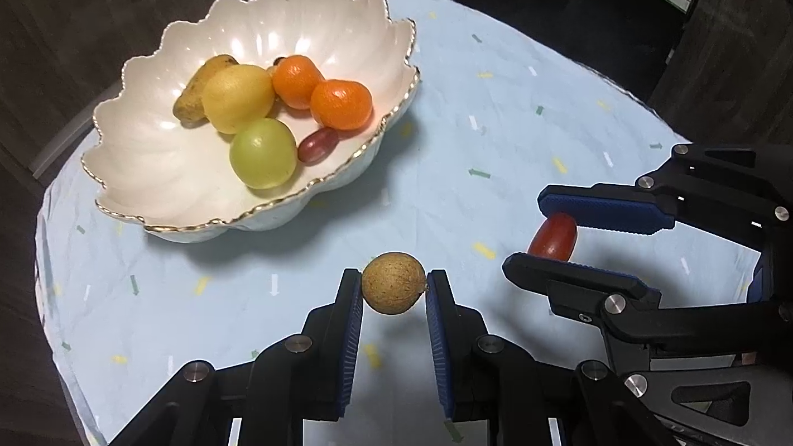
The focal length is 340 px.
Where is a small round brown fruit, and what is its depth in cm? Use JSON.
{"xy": [394, 283], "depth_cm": 10.9}
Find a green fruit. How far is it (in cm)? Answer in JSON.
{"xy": [263, 153], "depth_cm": 20.6}
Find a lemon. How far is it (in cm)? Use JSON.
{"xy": [238, 97], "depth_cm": 23.1}
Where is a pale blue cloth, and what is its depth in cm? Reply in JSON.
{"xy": [510, 126], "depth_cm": 26.4}
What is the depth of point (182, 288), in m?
0.198
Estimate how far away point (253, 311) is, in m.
0.193
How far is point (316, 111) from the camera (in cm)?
23.4
